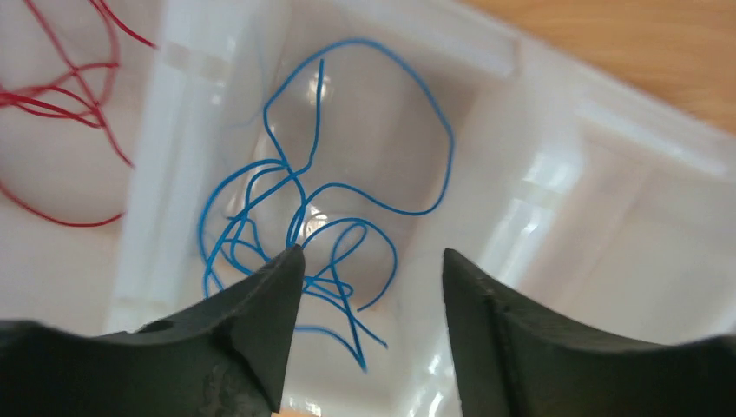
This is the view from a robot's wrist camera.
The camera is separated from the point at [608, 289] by 10.0 in.
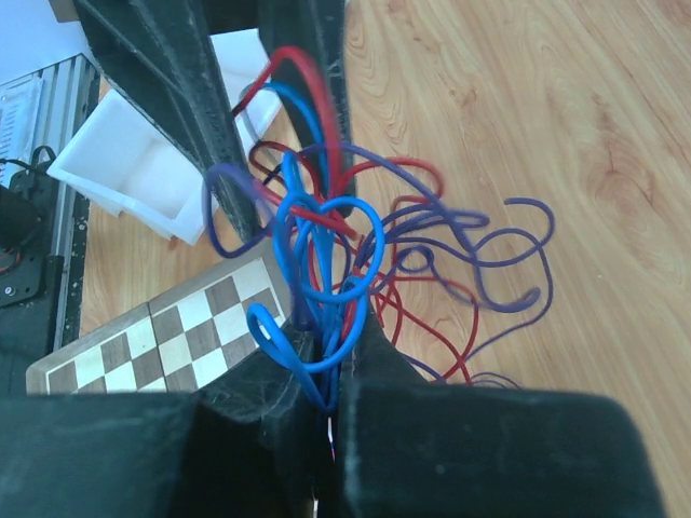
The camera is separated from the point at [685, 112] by 16.1 in.
